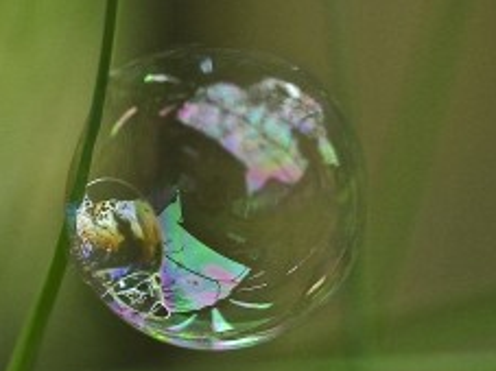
**Question:** How far is the transparent sphere at (x=217, y=197) away from point (x=123, y=136)? Answer in a sentence.
**Answer:** The distance from the transparent sphere at (x=217, y=197) to point (x=123, y=136) is 11mm.

**Question:** Estimate the camera's range to the transparent sphere at (x=217, y=197). Answer in a sentence.
**Answer:** In camera coordinates, the transparent sphere at (x=217, y=197) has a depth of 234mm.

**Question:** Point (x=202, y=319) and point (x=208, y=284): distance? Answer in a sentence.
**Answer:** The vector from point (x=202, y=319) to point (x=208, y=284) has a length of 8mm.

**Question:** What's the z-distance of point (x=208, y=284) from the camera? Answer in a sentence.
**Answer:** Point (x=208, y=284) has a depth from the camera of 235mm.

